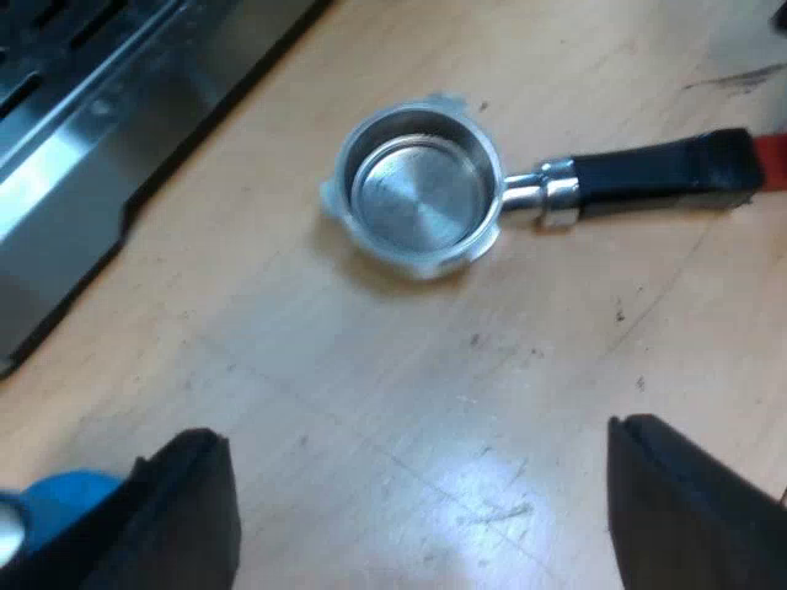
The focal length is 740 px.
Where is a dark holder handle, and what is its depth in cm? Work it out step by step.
Location: (708, 171)
Edge pixels: (581, 193), (759, 163)
Span in the image = √((759 − 581)² + (193 − 163)²) = 181 px
Actual span ≈ 6.8 cm
Depth = focal length × actual span / span in the image = 740 × 6.8 / 181 = 27.8 cm
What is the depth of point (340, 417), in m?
0.27
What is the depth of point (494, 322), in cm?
28.4
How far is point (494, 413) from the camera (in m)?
0.27
